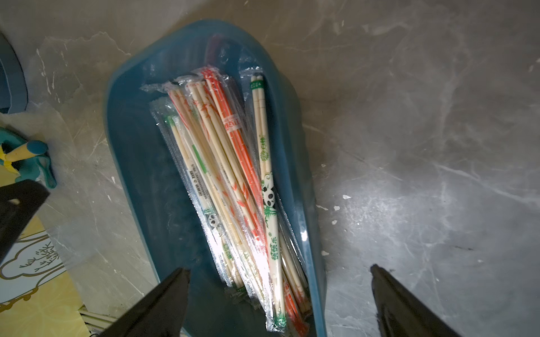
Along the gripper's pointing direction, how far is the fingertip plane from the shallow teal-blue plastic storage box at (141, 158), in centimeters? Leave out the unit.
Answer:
9.7
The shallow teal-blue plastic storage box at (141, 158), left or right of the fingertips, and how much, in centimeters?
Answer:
left: 12.3
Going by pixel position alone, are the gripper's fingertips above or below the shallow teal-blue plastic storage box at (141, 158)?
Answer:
below
